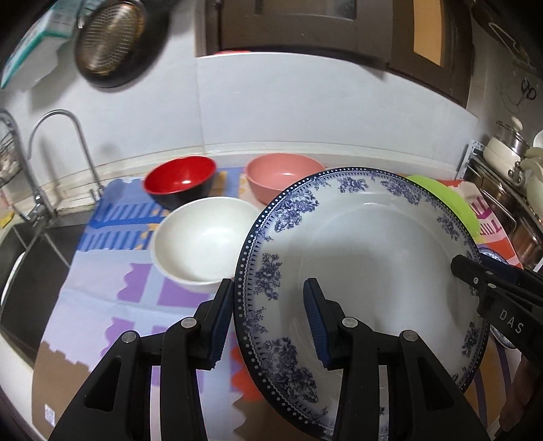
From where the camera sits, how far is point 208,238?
25.5cm

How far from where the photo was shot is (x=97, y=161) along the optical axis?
0.354 meters

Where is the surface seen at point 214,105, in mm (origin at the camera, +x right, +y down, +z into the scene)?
(-99, -231, 325)

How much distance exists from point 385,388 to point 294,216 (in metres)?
0.133

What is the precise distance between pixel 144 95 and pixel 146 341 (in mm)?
417

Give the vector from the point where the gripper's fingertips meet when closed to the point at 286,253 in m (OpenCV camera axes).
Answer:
(0.012, -0.020, 0.002)

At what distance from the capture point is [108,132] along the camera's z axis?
0.314m

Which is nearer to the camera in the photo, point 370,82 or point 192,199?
point 192,199

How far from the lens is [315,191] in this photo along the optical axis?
0.531ft

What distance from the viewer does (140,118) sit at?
0.314 m

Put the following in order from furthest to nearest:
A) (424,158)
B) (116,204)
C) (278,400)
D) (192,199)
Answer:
(424,158) > (116,204) > (192,199) > (278,400)

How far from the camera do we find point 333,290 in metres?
0.131

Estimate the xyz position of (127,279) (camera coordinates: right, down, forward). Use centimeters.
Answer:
(-18.4, 6.2, 22.0)

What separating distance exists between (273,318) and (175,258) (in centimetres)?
16.0

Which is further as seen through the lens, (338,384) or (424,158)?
(424,158)

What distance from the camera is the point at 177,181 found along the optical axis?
0.330 metres

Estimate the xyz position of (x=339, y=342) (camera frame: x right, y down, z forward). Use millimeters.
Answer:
(29, 45, 72)

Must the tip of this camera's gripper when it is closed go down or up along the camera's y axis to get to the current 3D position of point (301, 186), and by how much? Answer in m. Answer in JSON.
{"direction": "up", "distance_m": 0.070}

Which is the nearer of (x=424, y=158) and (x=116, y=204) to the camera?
(x=116, y=204)

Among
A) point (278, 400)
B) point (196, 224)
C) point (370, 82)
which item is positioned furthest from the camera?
point (370, 82)

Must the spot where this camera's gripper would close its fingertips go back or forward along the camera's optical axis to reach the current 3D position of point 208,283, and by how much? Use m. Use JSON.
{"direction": "forward", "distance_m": 0.036}

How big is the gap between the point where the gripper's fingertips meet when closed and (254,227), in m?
0.039

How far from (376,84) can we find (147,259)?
504 millimetres

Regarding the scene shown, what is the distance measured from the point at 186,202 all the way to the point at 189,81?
0.231 m

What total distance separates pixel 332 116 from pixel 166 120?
325 mm

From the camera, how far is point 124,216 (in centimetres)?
31.1

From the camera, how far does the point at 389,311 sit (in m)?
0.125
